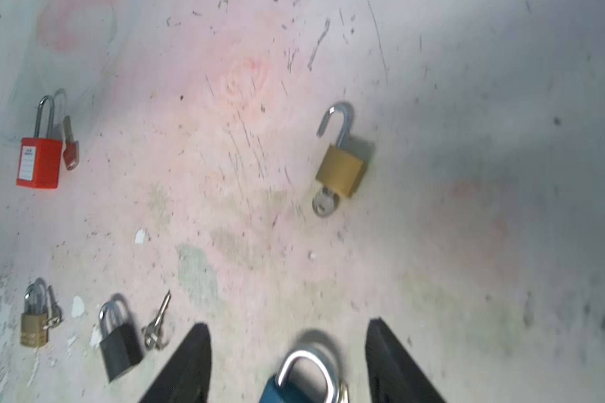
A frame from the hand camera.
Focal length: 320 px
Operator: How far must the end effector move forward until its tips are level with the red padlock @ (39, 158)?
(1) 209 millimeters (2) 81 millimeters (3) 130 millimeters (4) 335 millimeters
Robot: 1
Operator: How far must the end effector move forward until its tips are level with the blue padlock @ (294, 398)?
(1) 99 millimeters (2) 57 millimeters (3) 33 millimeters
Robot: 3
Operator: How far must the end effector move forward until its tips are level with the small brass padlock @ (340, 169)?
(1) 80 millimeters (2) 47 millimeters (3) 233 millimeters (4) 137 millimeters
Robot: 1
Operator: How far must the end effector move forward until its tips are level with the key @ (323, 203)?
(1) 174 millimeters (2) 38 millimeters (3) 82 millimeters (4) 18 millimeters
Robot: 3
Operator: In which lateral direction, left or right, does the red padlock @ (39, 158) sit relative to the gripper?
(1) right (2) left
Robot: 2
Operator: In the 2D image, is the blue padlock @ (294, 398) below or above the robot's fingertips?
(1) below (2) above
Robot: 1
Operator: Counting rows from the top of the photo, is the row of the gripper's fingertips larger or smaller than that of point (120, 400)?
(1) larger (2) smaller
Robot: 2
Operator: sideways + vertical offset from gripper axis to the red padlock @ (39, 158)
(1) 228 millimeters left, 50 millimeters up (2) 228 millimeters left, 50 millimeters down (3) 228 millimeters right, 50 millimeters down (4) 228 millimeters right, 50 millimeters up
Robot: 2
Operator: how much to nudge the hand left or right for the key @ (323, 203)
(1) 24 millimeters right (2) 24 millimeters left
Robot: 1
